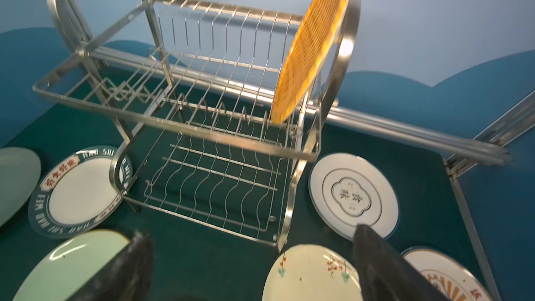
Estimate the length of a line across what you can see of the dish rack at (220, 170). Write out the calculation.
True span ≈ 40.8 cm
Opposite edges: (159, 210), (203, 0)
Span in pixels = √((203 - 159)² + (210 - 0)²) = 215 px
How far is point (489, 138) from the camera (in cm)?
51.2
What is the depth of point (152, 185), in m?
0.502
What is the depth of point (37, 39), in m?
0.601
